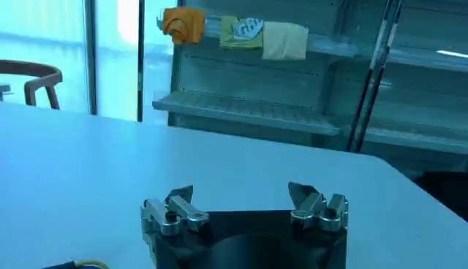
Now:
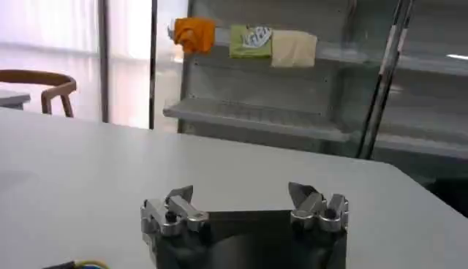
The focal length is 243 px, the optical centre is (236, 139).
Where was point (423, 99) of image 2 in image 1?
[412, 94]
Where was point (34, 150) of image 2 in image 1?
[10, 142]
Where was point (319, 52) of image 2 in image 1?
[311, 45]
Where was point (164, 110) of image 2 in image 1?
[154, 103]
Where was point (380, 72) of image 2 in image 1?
[370, 67]
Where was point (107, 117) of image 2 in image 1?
[96, 109]
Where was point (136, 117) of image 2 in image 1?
[124, 109]
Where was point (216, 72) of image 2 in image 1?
[207, 64]
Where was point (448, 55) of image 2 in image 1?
[438, 51]
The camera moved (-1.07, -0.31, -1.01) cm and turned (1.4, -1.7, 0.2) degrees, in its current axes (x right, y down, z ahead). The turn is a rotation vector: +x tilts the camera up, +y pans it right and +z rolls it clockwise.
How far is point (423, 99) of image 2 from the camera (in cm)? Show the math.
In image 1: (412, 94)
Lens distortion: small
Without the rotation = (412, 94) rotated by (-1.4, 1.7, -0.2) degrees = (422, 99)
Disparity in x = 422 - 423 = -1 px, too small to triangulate
Depth ≈ 142.5 cm
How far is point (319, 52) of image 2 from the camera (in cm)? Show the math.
In image 1: (311, 45)
Lens distortion: small
Without the rotation = (311, 45) rotated by (-1.4, 1.7, -0.2) degrees = (318, 51)
Disparity in x = 318 - 319 = -1 px, too small to triangulate
Depth ≈ 107.2 cm
